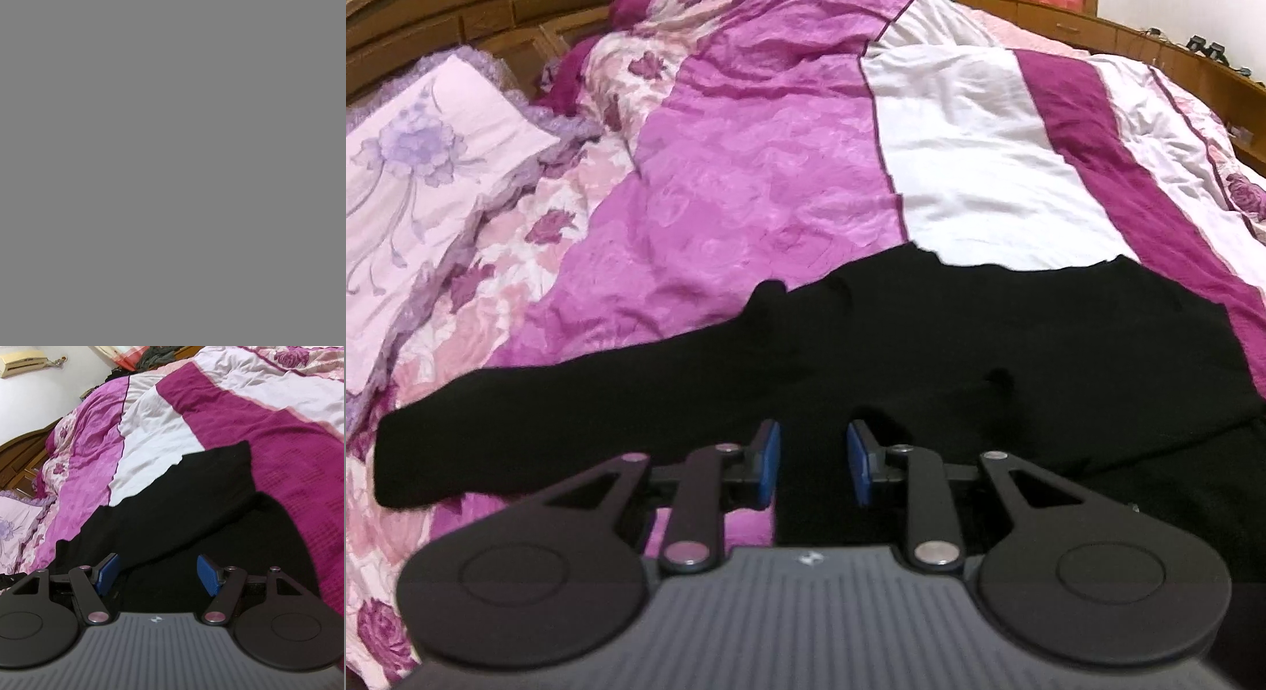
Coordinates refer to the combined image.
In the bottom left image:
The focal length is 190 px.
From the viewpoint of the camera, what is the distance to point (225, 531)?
0.221 metres

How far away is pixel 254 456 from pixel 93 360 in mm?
2905

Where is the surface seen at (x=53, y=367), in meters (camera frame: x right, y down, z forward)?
(-1.641, -2.144, 1.809)

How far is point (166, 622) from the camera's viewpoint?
55 mm

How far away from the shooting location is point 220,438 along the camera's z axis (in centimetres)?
38.3

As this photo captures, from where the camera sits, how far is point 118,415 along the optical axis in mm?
906

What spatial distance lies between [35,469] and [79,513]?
1.027m

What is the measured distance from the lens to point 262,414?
0.328 m

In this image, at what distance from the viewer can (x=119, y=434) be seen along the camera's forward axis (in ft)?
2.798

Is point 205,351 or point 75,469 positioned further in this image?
point 75,469

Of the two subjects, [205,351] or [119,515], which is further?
[205,351]

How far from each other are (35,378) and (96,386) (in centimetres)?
88.9

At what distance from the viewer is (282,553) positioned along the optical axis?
161mm

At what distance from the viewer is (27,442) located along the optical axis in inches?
49.92

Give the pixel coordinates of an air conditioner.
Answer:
[21, 361]

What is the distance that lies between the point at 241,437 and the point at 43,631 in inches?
15.09

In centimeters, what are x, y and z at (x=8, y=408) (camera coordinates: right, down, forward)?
(-149.8, -101.6, 113.1)
